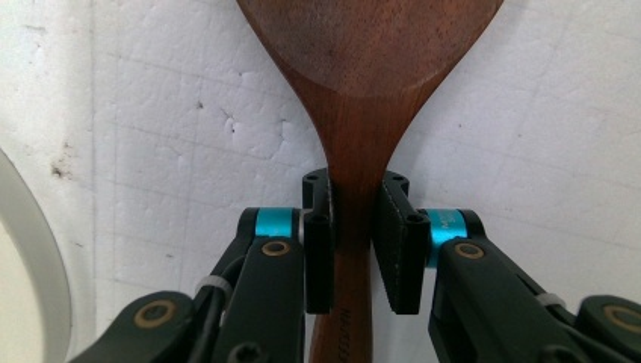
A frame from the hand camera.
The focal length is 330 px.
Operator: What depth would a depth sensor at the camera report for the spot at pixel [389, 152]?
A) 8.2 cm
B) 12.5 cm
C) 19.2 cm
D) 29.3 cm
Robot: A
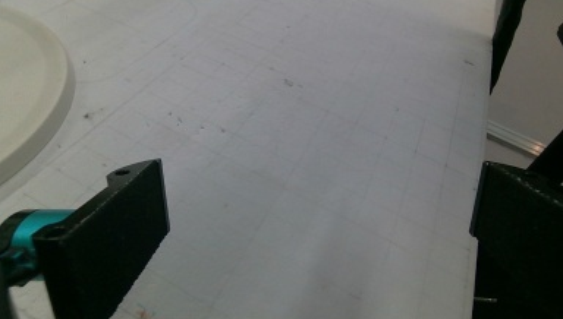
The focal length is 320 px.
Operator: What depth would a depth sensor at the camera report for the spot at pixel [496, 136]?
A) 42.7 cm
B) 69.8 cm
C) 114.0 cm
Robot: C
